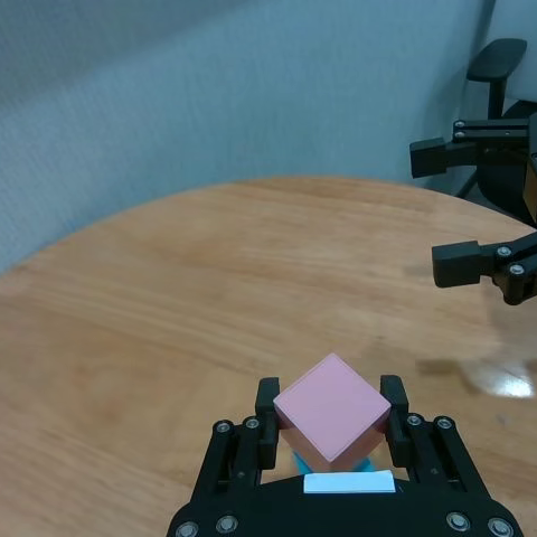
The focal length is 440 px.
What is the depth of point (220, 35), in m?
0.487
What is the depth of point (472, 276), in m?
0.179
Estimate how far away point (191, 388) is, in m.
0.289
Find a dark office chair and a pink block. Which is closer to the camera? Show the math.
Dark office chair: at (498, 62), depth: about 96.4 cm
Pink block: at (330, 408), depth: about 14.6 cm
Compare the depths: 14.6 < 96.4
Closer to the camera: pink block
